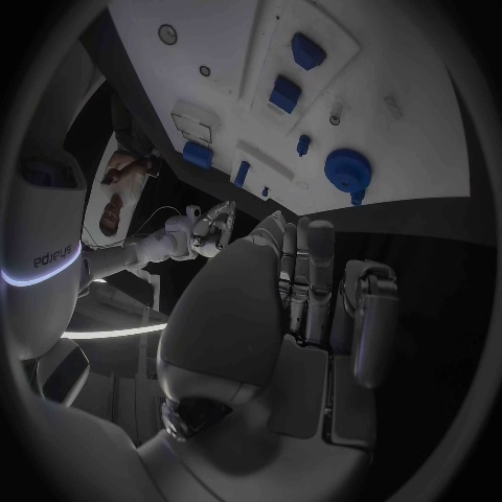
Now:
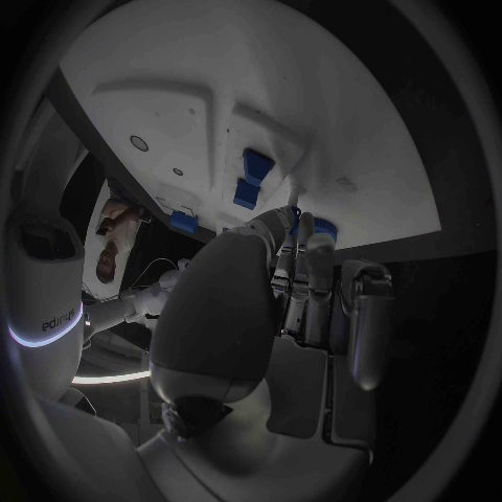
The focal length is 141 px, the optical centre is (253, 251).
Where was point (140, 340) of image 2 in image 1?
[142, 295]
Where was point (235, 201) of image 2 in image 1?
[273, 96]
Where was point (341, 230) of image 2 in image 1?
[376, 173]
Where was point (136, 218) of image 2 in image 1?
[143, 171]
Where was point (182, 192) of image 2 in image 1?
[202, 110]
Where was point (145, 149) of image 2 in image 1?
[173, 41]
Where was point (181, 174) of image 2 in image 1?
[208, 74]
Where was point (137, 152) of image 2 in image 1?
[162, 48]
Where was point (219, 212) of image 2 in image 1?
[240, 140]
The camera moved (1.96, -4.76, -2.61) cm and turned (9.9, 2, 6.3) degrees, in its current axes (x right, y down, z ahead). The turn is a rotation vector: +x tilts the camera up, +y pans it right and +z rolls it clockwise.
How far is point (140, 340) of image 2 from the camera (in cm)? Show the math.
Same point in image 1: (142, 295)
Lens distortion: too large to triangulate
Estimated depth ~ 118.1 cm
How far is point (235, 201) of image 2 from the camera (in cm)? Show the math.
Same point in image 1: (273, 96)
Lens distortion: too large to triangulate
Estimated depth ~ 13.1 cm
